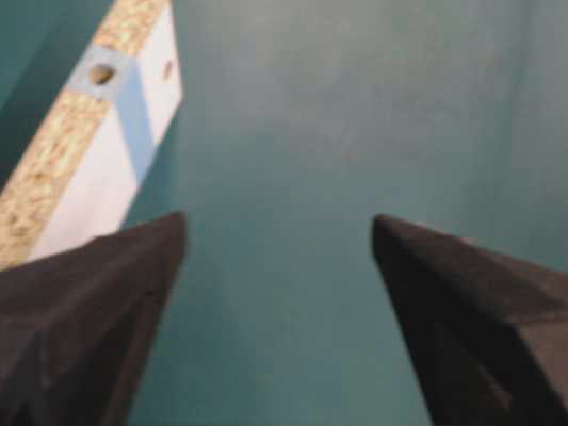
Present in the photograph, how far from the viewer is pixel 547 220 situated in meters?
0.25

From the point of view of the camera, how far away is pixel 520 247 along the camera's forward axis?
0.24 meters

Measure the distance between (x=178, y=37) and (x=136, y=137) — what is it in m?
0.07

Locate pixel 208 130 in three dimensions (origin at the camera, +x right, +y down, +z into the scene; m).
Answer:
(-0.028, -0.031, 0.254)

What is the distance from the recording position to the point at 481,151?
259mm

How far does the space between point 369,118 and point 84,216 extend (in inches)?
4.61

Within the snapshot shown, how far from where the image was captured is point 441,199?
248 millimetres

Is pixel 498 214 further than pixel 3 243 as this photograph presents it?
Yes

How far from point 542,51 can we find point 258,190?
5.34 inches

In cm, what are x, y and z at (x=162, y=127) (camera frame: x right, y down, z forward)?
(-4.5, -3.2, 24.9)

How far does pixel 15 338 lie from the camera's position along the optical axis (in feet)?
0.24

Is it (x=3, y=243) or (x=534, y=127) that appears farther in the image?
(x=534, y=127)

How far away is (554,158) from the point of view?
0.26 metres

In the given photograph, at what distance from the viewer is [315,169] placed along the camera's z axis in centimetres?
25.0

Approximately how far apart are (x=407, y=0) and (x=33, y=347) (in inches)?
9.97

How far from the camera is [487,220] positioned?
0.25 meters

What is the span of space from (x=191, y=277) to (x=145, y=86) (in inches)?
2.56

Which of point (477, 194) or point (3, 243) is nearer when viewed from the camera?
point (3, 243)

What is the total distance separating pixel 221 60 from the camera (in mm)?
269

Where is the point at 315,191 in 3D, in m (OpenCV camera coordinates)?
(0.012, -0.008, 0.246)

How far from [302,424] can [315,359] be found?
0.82 inches
